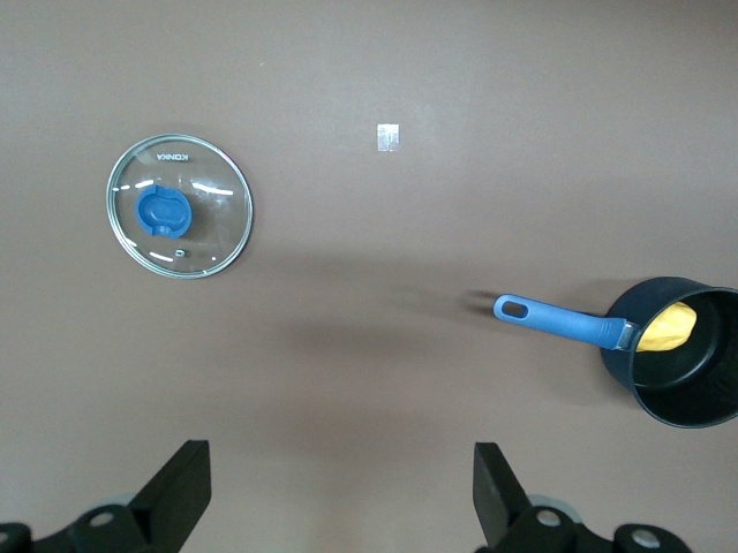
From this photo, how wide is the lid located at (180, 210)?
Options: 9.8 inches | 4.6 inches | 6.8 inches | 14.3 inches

6.8 inches

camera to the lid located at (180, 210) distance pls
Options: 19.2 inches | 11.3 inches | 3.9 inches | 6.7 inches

19.2 inches

